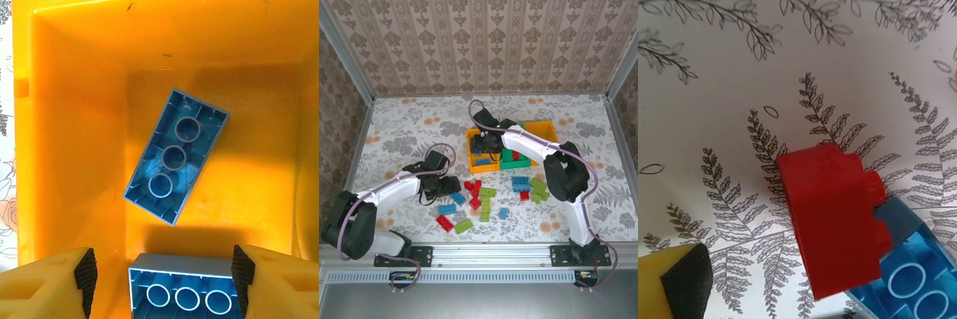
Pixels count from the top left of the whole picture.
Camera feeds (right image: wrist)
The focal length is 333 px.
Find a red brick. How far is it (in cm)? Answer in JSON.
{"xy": [835, 217], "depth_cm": 8.1}
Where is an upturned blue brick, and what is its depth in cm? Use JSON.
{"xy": [920, 294], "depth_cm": 11.0}
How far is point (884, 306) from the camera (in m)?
0.110
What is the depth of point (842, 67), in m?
0.104
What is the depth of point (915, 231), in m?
0.105
